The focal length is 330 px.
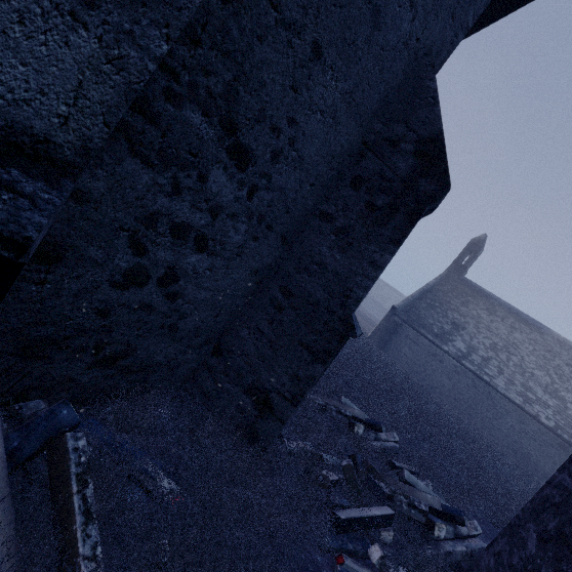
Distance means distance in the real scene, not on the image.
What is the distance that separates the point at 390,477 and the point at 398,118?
5.54m

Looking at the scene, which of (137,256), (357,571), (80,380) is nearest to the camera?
(137,256)

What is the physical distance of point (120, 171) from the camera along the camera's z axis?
2.10 metres

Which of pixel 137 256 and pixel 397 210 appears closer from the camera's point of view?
pixel 137 256

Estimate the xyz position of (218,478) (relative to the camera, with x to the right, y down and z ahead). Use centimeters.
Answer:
(-65, 188, 323)

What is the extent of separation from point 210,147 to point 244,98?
1.39 feet

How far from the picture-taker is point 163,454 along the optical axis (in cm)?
336

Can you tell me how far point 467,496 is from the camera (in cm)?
794

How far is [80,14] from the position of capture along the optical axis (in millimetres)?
914

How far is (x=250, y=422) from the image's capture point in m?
3.96

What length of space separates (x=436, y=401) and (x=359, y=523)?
48.5 feet

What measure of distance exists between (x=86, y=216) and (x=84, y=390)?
1.72 meters

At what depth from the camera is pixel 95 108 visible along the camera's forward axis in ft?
3.29

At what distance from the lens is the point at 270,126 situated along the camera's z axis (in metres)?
2.69

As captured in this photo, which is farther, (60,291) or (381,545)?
(381,545)

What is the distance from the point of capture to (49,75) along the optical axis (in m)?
0.93

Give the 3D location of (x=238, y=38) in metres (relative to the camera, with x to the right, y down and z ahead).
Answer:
(-0.30, -1.59, 2.11)

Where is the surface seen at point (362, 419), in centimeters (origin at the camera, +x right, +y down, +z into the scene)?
(158, 275, 671)

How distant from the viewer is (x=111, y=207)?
2.20 meters

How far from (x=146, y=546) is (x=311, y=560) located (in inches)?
75.9

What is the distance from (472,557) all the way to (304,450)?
3.24m

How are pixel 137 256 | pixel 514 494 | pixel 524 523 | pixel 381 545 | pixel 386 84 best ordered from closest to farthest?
1. pixel 137 256
2. pixel 386 84
3. pixel 381 545
4. pixel 524 523
5. pixel 514 494

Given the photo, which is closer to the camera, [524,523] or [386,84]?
[386,84]
